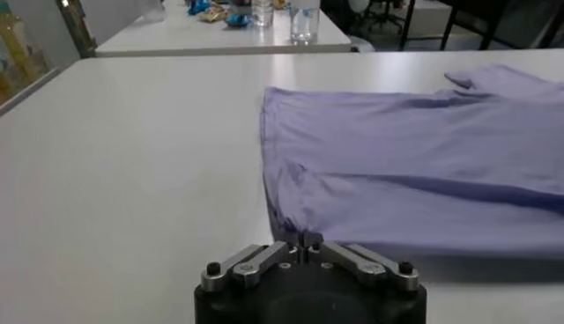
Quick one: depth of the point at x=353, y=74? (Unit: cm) 54.6 cm
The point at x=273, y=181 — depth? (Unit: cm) 30.6 cm
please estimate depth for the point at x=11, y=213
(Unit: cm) 28.0 cm
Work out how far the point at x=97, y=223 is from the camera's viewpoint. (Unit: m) 0.270 m
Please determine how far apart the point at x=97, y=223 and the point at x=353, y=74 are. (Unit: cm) 47.2 cm
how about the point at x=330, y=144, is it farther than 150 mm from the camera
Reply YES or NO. YES
